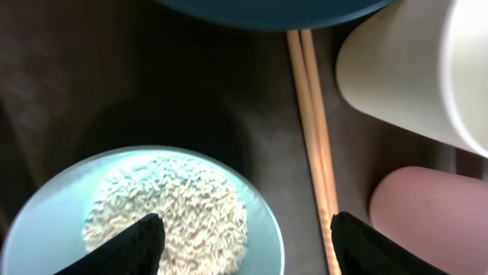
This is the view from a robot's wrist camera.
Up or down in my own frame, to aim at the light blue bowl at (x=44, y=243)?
Go down to aim at the light blue bowl at (x=44, y=243).

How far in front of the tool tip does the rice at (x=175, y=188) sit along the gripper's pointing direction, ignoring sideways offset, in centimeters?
4.5 cm or so.

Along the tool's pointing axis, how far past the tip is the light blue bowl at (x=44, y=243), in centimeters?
Estimated 1.0 cm.

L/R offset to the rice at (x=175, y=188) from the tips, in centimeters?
4.0 cm left or so.

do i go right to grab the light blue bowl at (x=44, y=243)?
no

